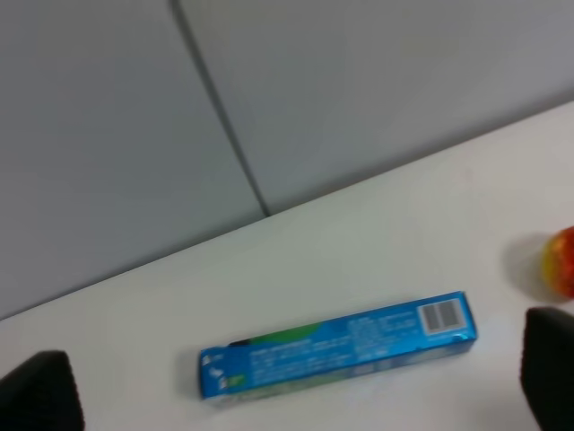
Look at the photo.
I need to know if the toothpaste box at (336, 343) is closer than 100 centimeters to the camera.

yes

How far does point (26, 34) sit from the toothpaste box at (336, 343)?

~31 centimeters

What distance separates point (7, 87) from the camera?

~34 centimeters

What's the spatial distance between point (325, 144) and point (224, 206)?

~12 centimeters

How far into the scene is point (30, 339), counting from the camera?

~55 centimeters

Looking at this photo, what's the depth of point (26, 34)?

~32 centimeters

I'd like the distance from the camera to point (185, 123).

~42 centimeters

